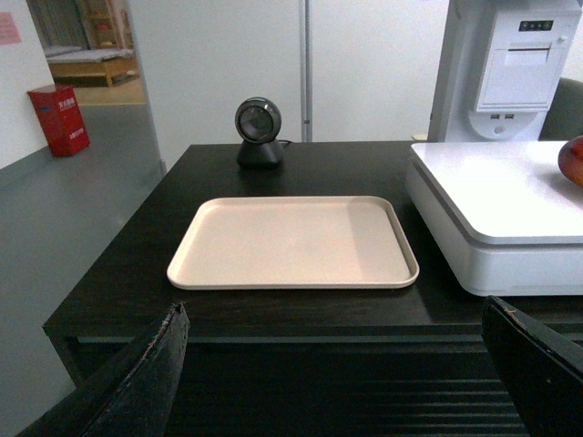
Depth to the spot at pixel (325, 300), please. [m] 0.411 m
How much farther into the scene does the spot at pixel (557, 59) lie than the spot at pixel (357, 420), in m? 0.126 m
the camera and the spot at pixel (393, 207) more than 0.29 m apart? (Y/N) Y
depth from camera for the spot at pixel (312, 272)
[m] 0.451 m
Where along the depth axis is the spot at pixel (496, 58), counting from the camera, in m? 0.560 m
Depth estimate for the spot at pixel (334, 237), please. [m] 0.515 m
